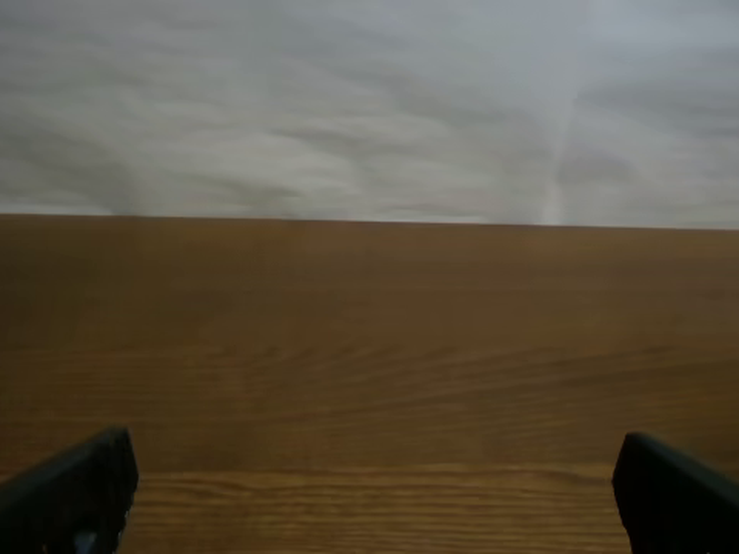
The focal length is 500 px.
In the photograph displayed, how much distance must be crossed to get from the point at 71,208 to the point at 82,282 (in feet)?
0.628

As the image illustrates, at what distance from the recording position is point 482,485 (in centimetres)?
30.3

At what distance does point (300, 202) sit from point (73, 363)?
0.332 metres

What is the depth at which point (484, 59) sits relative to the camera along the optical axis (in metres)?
0.561

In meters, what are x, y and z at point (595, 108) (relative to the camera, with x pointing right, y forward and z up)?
(0.269, 0.592, 0.201)

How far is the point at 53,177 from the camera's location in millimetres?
611

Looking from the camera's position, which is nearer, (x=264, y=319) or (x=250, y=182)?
(x=264, y=319)

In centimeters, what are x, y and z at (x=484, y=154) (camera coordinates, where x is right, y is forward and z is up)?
(14.2, 61.6, 15.1)

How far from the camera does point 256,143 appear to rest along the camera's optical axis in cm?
60.0

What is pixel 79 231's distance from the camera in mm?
596

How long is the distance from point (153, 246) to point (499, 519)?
46.1 cm

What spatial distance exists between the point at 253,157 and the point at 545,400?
43.3 cm

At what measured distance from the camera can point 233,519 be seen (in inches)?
10.95

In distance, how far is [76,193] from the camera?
2.040ft

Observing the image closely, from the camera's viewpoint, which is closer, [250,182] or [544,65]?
[544,65]

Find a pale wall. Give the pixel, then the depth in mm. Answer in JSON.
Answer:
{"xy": [381, 106], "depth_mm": 584}

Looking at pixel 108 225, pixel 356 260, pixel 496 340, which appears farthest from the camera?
pixel 108 225

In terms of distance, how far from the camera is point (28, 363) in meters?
0.387
